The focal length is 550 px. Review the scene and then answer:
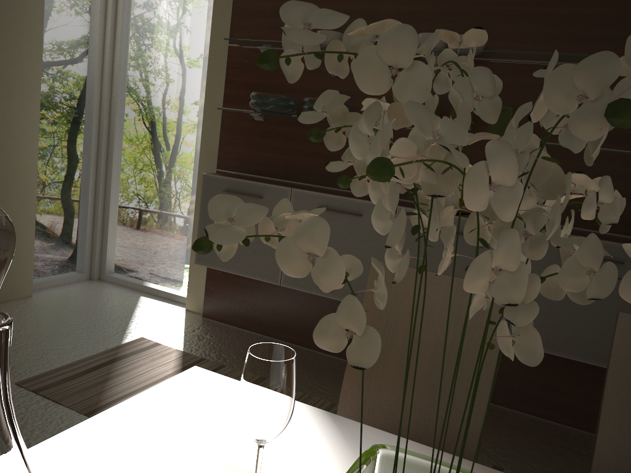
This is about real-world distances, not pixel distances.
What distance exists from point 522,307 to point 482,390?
1013 millimetres

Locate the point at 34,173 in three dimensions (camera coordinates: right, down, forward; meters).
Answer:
(-1.88, -0.42, 3.66)

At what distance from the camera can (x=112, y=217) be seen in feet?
14.2

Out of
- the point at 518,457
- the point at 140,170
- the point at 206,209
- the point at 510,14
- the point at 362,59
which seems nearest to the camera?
the point at 362,59

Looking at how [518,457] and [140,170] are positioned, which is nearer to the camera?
[518,457]

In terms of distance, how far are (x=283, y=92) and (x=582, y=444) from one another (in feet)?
8.37

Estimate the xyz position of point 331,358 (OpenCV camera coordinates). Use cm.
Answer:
(10, 76, 340)

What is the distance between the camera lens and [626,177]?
266 cm

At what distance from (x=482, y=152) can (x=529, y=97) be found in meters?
0.36

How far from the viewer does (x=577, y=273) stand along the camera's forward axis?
32 centimetres

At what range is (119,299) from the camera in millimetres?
4010

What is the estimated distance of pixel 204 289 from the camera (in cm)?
381

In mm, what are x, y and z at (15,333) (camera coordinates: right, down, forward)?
(-1741, 563, 3167)

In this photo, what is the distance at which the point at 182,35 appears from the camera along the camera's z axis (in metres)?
3.87

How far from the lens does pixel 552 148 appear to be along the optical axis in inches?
110

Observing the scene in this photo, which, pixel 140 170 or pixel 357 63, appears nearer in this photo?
pixel 357 63

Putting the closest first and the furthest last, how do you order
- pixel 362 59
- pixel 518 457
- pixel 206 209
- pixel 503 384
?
pixel 362 59, pixel 518 457, pixel 503 384, pixel 206 209

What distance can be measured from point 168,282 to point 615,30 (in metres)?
3.26

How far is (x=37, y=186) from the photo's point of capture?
383 cm

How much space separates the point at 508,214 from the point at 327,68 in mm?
152

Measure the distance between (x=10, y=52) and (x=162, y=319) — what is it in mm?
1922

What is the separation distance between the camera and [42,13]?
3.50m

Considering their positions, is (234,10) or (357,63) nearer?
(357,63)
